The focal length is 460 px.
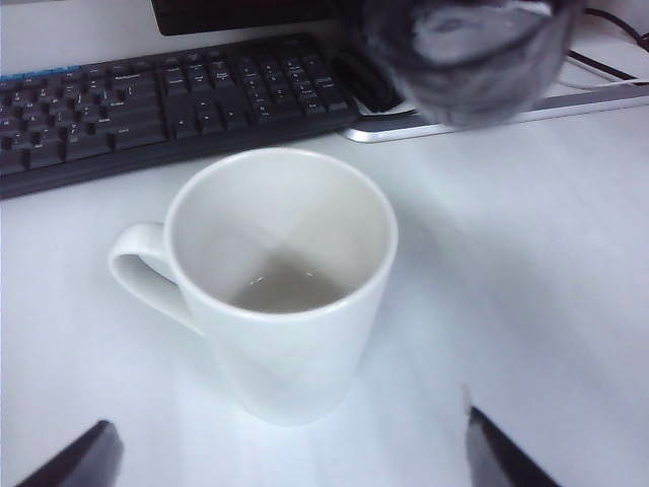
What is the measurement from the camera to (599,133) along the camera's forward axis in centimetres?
40.8

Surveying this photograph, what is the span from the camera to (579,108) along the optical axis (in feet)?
1.38

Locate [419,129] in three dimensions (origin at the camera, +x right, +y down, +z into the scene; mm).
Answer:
(73, -98, 392)

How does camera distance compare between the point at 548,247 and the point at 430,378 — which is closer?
the point at 430,378

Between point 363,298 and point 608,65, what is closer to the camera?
point 363,298

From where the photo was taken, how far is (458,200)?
350mm

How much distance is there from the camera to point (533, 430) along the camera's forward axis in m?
0.24

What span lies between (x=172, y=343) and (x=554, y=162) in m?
0.32

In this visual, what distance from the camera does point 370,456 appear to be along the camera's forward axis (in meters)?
0.23

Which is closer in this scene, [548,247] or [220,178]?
[220,178]

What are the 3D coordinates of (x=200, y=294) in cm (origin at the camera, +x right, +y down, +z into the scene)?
(-4.2, 1.6, 14.7)

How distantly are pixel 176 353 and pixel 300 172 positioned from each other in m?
0.14

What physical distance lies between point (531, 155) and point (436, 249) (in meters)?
0.14

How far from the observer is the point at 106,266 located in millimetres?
300

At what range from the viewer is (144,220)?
0.33m

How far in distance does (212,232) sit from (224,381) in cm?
10.0

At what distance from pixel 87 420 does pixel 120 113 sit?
0.23 metres

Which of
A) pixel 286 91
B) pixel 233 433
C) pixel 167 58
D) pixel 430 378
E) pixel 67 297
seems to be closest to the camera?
pixel 233 433

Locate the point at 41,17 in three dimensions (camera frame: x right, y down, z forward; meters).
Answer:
(-0.238, -0.185, 0.375)

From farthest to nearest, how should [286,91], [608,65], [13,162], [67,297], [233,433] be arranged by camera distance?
[608,65] → [286,91] → [13,162] → [67,297] → [233,433]

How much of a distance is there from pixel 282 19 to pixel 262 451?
0.29 meters

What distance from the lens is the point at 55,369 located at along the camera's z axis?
0.26 meters

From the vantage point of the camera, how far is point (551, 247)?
0.33m
